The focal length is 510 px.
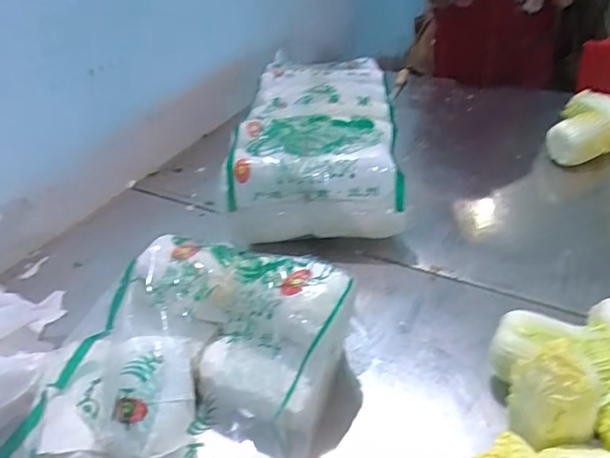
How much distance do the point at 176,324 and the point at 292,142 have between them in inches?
15.98

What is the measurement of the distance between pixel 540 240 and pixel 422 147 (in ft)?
1.23

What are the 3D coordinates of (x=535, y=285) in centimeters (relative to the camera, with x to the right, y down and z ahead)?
(37.6, 9.2, 83.3)

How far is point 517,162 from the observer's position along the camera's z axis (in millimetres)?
1115

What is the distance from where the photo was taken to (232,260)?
71.6 cm

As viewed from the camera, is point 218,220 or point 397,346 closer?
point 397,346

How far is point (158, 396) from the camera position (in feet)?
2.00

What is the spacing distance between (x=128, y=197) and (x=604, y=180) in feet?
3.56

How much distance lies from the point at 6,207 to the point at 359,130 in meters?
0.70

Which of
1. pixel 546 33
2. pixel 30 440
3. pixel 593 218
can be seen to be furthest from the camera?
pixel 546 33

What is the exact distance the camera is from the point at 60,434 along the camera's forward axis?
2.060 feet

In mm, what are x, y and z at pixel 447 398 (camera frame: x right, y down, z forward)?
(193, 230, 694)

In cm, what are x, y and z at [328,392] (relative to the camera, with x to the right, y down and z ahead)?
(3.2, 22.1, 69.3)

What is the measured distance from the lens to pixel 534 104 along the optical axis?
4.059 ft

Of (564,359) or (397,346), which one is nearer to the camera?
(564,359)

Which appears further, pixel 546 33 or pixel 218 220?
pixel 546 33

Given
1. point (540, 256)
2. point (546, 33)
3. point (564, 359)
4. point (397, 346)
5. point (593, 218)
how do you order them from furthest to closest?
1. point (546, 33)
2. point (593, 218)
3. point (540, 256)
4. point (397, 346)
5. point (564, 359)

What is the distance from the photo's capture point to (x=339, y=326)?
0.65 meters

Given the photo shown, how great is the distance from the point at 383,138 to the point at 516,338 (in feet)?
1.29

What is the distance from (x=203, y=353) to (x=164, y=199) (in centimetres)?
63.2

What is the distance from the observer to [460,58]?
4.457 ft

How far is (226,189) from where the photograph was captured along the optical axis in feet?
2.99

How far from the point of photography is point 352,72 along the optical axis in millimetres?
1096
